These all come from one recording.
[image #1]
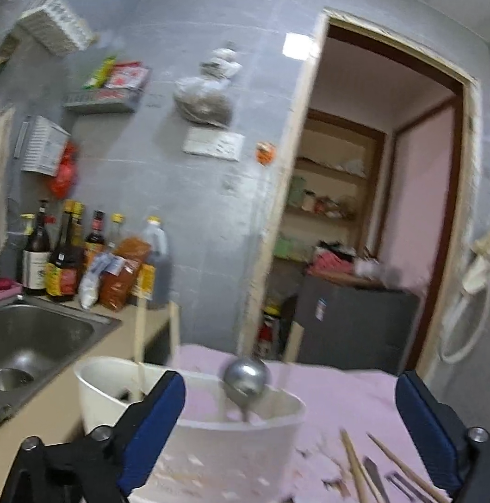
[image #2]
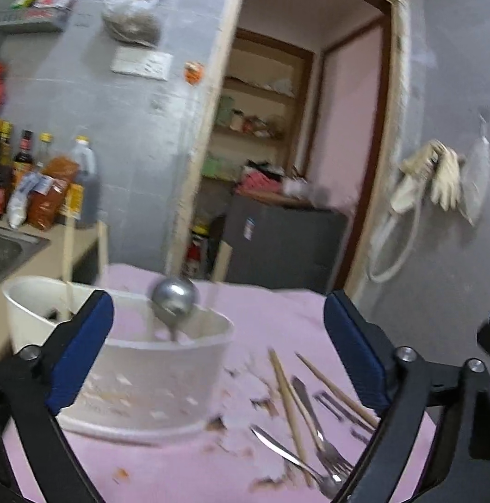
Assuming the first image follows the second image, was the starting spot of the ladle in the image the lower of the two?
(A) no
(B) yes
(A) no

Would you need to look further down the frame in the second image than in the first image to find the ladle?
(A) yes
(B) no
(B) no

